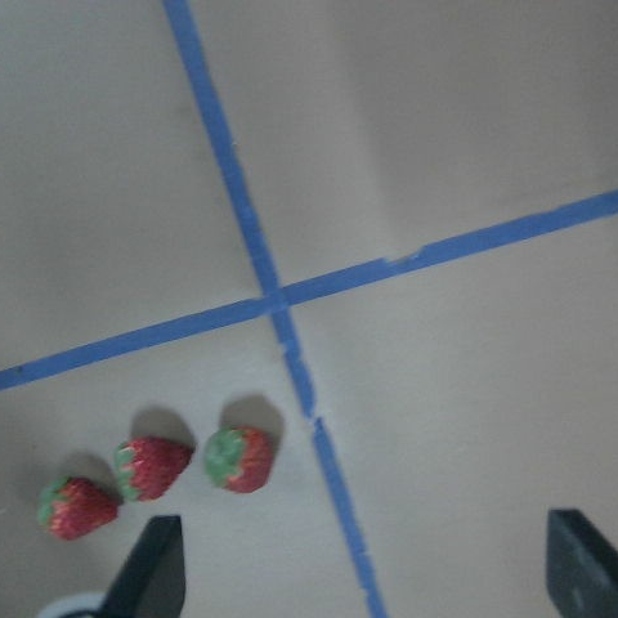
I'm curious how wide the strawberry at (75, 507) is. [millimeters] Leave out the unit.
34
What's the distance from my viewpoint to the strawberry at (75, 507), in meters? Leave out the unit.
0.300
